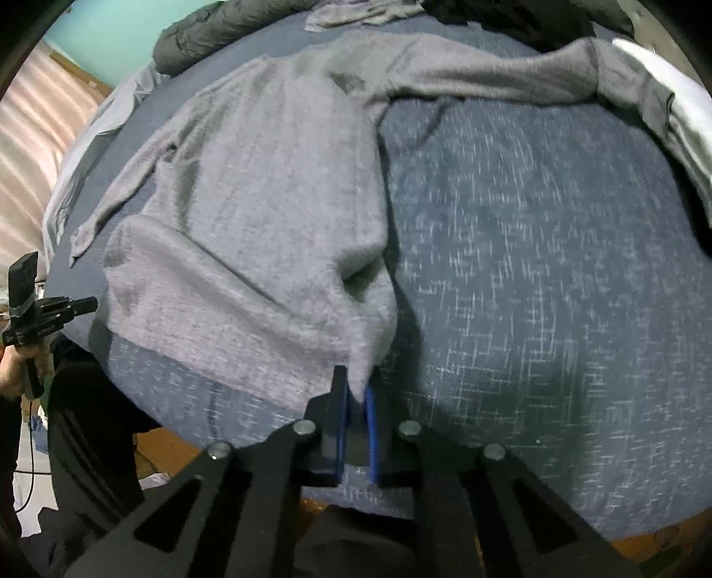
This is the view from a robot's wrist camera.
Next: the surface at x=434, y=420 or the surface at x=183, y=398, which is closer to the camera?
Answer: surface at x=434, y=420
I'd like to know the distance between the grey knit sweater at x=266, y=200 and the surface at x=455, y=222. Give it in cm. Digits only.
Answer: 16.7
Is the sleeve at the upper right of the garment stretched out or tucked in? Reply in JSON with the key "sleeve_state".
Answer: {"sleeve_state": "stretched out"}
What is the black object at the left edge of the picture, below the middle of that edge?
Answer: It is a black hand-held gripper device with a person's hand holding it.
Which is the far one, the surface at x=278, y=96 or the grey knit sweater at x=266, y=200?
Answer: surface at x=278, y=96
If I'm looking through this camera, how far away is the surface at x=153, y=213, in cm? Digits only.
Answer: 29.4
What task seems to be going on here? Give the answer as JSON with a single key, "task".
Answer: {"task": "folding a sweater"}
